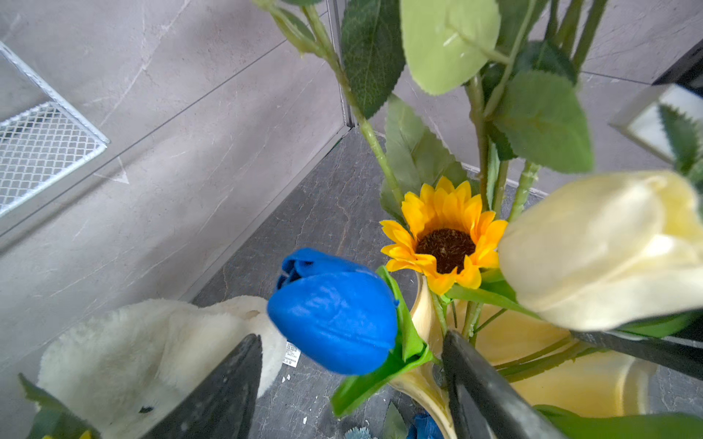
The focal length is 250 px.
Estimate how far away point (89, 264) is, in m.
0.318
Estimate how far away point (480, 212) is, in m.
0.148
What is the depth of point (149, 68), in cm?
29.5
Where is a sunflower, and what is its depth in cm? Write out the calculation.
Position in the image: (443, 229)
Edges: (403, 202), (480, 275)
Size in pixels = √((480 - 403)² + (275 - 202)²) = 106 px
Actual size ≈ 6.2 cm
Distance from the camera = focal length · actual size / size in pixels = 250 · 6.2 / 106 = 14.6 cm
